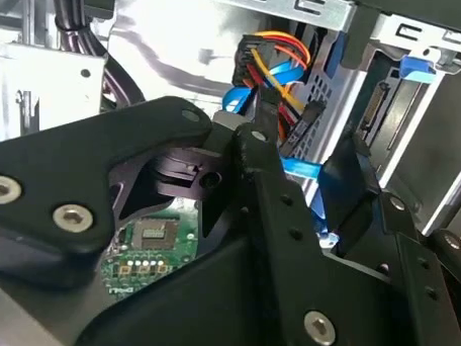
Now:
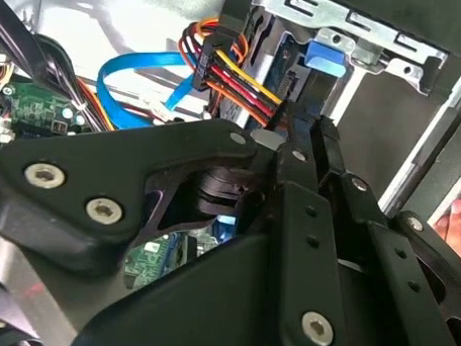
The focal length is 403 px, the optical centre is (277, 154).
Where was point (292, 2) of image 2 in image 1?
[401, 32]
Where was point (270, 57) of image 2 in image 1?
[363, 72]
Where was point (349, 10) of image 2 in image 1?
[445, 30]
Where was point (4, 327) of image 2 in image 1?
hidden
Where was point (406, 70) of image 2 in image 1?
out of view
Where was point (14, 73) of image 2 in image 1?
hidden
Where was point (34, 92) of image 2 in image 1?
hidden
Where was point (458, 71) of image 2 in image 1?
out of view
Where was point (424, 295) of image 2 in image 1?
on the gripper
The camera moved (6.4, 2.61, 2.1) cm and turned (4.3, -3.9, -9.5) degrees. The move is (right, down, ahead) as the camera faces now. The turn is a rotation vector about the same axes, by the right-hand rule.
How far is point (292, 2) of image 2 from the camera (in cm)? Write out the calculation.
Match in image 1: (401, 32)
Lens distortion: small
Corrected for the turn = (401, 32) rotated by (-4.3, 3.9, 9.5) degrees = (445, 86)
Shift in x = 445 − 292 = 153 px
Pixels from centre = 445 − 277 = 168 px
Depth = (focal length × move right − pixels from centre × move ahead) / shift = (403 × 6.4 − 168 × 2.1) / 153 = (2579.2 − 352.8) / 153 = 2226.4 / 153 = 14.6 cm
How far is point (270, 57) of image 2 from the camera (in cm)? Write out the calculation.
Match in image 1: (363, 72)
Lens distortion: small
Corrected for the turn = (363, 72) rotated by (-4.3, 3.9, 9.5) degrees = (401, 119)
Shift in x = 401 − 270 = 131 px
Pixels from centre = 401 − 277 = 124 px
Depth = (focal length × move right − pixels from centre × move ahead) / shift = (403 × 6.4 − 124 × 2.1) / 131 = (2579.2 − 260.4) / 131 = 2318.8 / 131 = 17.7 cm
